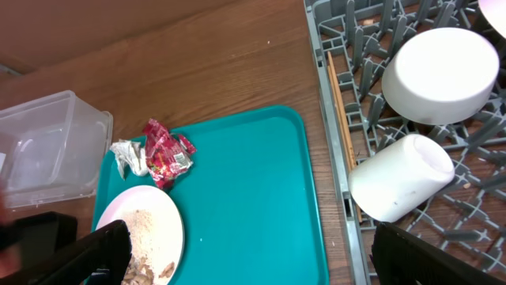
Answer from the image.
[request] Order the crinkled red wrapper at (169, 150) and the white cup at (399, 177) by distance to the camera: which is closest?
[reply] white cup
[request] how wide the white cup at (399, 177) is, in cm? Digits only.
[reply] 6.3
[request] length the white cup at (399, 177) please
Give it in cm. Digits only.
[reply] 10.1
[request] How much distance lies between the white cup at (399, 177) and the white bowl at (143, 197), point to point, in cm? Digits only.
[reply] 40.1
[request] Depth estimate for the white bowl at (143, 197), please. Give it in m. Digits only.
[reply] 0.457
